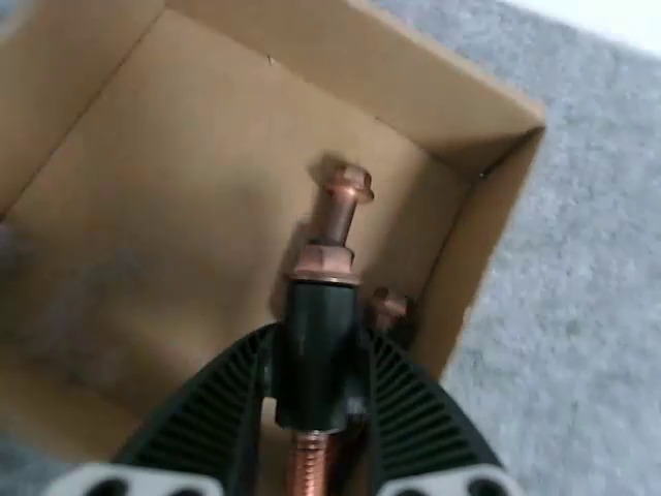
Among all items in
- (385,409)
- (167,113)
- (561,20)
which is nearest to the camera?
(385,409)

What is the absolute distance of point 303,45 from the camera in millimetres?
175

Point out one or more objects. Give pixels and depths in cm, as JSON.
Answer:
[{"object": "brown cardboard box", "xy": [454, 115], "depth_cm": 16.9}]

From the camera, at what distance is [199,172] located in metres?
0.183

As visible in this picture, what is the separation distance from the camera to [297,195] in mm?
187

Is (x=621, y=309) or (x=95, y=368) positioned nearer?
(x=95, y=368)

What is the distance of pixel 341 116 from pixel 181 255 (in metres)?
0.087

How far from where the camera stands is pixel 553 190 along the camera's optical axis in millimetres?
207

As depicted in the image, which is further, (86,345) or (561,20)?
(561,20)

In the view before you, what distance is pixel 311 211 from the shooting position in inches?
7.32

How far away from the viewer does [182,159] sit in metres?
0.183

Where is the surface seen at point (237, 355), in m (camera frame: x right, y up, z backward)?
(-0.024, -0.024, -0.106)

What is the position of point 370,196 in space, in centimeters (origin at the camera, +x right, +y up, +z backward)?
(1.0, 2.0, -17.8)

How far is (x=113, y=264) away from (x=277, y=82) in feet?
0.320

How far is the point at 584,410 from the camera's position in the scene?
0.185m

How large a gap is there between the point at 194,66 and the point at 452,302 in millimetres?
140

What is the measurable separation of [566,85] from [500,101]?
91mm

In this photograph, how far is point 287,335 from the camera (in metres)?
0.121
